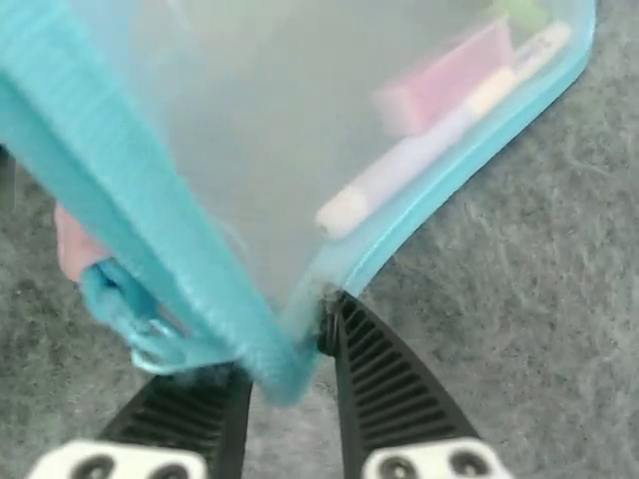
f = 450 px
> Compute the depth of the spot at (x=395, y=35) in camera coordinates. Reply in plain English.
Close to 170 mm.
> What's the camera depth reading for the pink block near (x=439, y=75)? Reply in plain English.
171 mm from the camera.
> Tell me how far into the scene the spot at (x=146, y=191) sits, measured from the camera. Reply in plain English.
Looks like 79 mm.
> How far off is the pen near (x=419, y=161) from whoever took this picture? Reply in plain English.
Approximately 166 mm.
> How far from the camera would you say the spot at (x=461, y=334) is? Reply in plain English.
I'd estimate 190 mm.
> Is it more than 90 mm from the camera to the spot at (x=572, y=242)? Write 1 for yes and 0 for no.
1
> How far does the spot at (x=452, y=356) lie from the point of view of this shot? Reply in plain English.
I'd say 190 mm.
